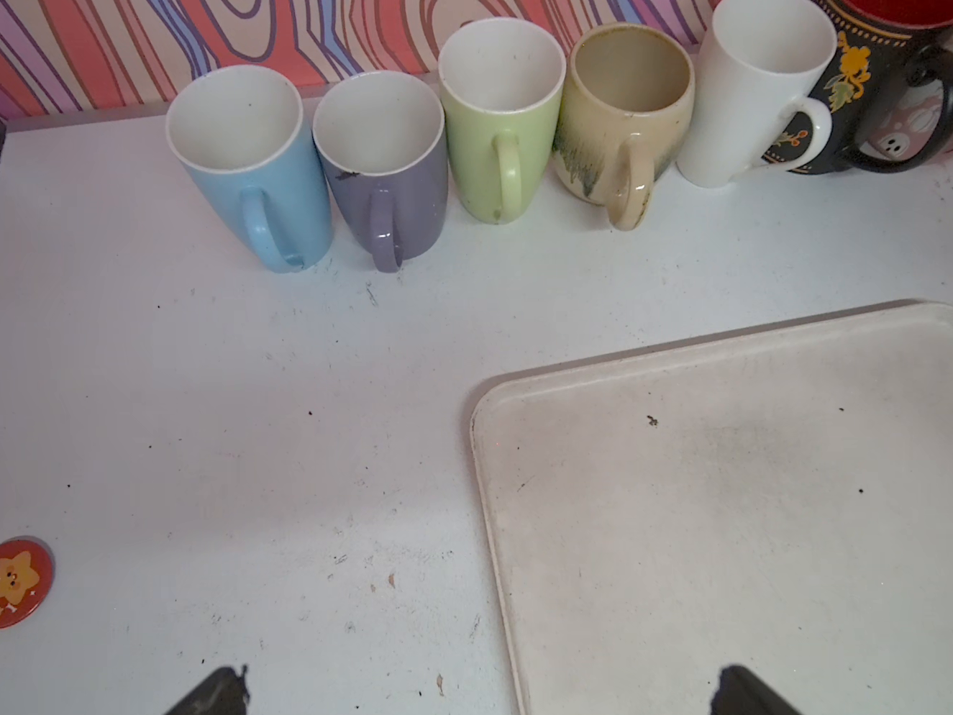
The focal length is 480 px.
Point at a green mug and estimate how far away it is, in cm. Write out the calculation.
Position in the image: (501, 61)
Endpoints: (447, 120), (557, 120)
Size in pixels = 557 - 447 = 110 px
Actual size: about 7.1 cm
Distance = focal length * actual size / size in pixels = 480 * 7.1 / 110 = 31.0 cm
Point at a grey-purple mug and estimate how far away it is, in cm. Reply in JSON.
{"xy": [377, 121], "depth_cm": 34.6}
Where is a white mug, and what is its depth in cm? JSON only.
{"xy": [756, 34], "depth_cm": 34.1}
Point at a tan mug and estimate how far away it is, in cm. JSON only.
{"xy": [631, 85], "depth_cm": 36.1}
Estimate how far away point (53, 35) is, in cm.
40.6
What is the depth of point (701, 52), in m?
0.335
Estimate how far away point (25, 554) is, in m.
0.304
